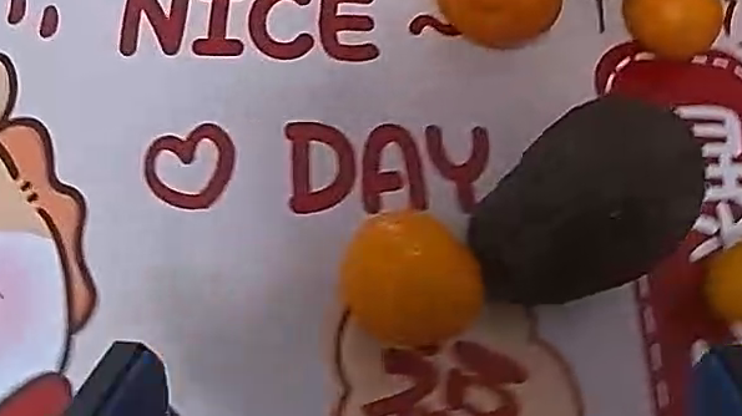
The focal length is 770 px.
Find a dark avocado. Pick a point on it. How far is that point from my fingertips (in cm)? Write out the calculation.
Where the fingertips would meet: at (416, 353), depth ≈ 13.1 cm
Dark avocado: at (606, 192), depth ≈ 21.8 cm
Ahead = object depth - fingertip depth = 21.8 - 13.1 = 8.7 cm
Right of the fingertips ≈ 5.5 cm
Down from the fingertips ≈ -2.3 cm
Straight-line distance = √(ahead² + right² + down²) = √(8.7² + 5.5² + (-2.3)²) = 10.5 cm
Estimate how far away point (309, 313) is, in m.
0.232
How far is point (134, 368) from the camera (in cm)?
10.6
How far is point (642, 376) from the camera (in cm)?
24.8
